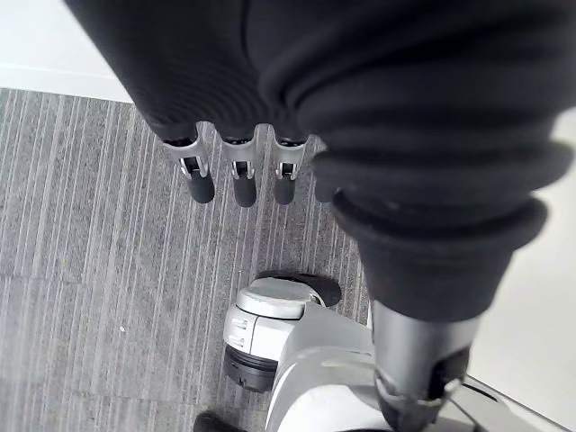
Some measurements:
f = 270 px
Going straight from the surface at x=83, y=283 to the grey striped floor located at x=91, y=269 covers 3.2 centimetres.
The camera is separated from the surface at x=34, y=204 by 56.0 centimetres.
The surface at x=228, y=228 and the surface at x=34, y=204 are 40.1 centimetres apart.
